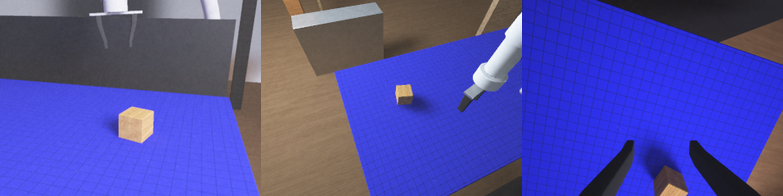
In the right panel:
[request] Compute the distance along the gripper's forward axis from the finger tips to the cube. Answer in cm.
[reply] Depth-wise, along the approach, the cube lies in front of the fingers by 11.5 cm.
[request] Compared with the jaws, is the cube on the left or the right?
[reply] With respect to the fingers, the cube is located on the right.
